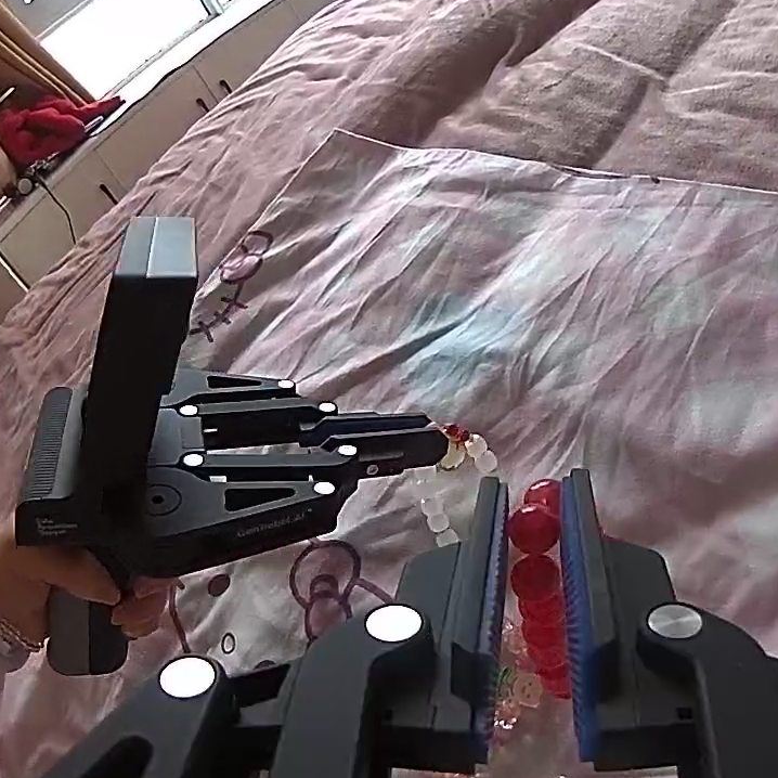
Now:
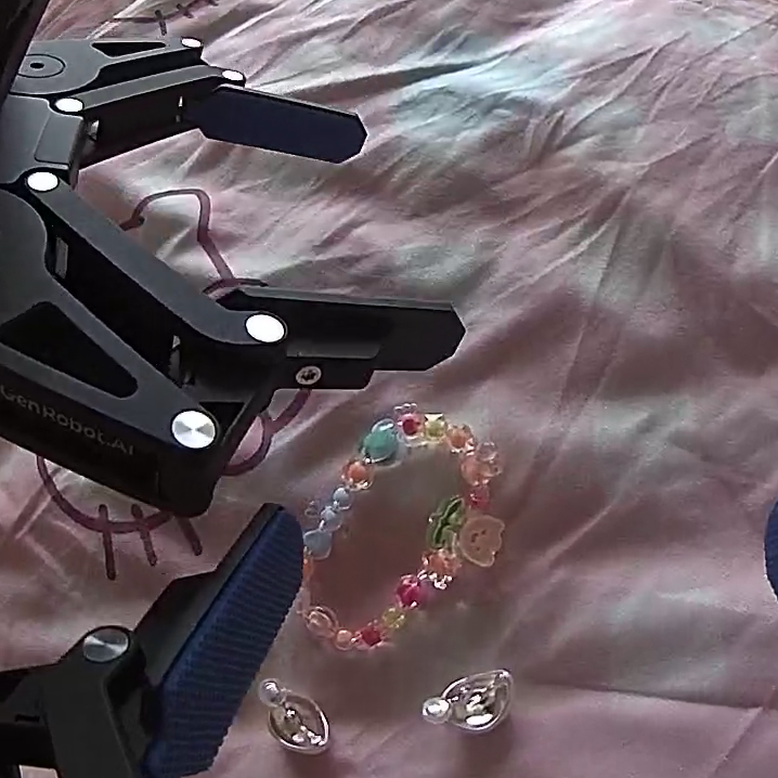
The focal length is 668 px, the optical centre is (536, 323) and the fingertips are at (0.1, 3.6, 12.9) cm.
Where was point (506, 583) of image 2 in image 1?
[556, 716]
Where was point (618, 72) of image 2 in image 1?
[564, 302]
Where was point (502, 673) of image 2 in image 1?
out of view
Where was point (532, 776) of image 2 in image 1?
out of view
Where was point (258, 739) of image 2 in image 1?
out of view
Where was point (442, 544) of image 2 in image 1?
[504, 698]
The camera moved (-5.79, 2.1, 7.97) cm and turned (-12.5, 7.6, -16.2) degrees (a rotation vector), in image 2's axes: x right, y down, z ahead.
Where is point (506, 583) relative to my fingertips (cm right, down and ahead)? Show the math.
In image 1: (556, 716)
Lens distortion: too large to triangulate
Depth ≈ 20.1 cm
Right of the camera ≈ -1.0 cm
Down from the camera ≈ 8.3 cm
From the fingertips = (right, down, depth) − fingertips = (-1.0, 8.3, 20.1) − (0.1, 3.6, 12.9) = (-1.1, 4.7, 7.2) cm
If I closed now, would that point be between the fingertips? no
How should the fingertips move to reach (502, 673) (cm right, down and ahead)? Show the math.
In image 1: out of view, so can't triangulate
Depth ≈ 18.3 cm
Right of the camera ≈ -1.0 cm
Down from the camera ≈ 10.6 cm
From the fingertips = (right, down, depth) − fingertips = (-1.0, 10.6, 18.3) − (0.1, 3.6, 12.9) = (-1.1, 7.0, 5.4) cm
If I closed now, would that point be between the fingertips? no
